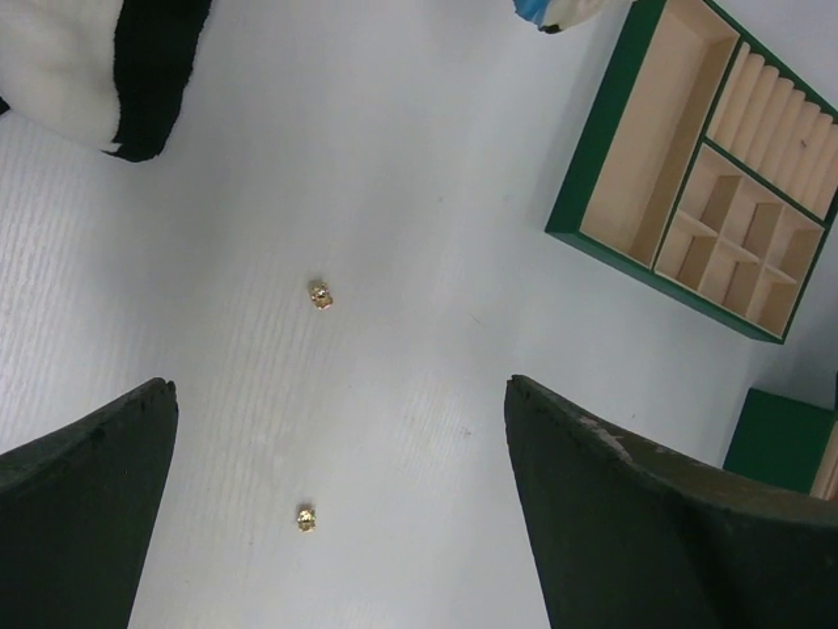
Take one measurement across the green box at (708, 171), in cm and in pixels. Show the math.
Physical size ≈ 16.0 cm
Edge pixels: (660, 289), (761, 45)
Apparent size = sqrt((761 - 660)^2 + (289 - 45)^2) = 264 px
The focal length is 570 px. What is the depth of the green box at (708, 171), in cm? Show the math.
Depth = focal length * physical size / apparent size = 570 * 16.0 / 264 = 34.5 cm
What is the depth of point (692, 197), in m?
0.363
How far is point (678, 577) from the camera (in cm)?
7.1
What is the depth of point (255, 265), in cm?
27.2
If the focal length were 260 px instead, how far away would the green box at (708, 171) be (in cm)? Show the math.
Depth = focal length * physical size / apparent size = 260 * 16.0 / 264 = 15.8 cm
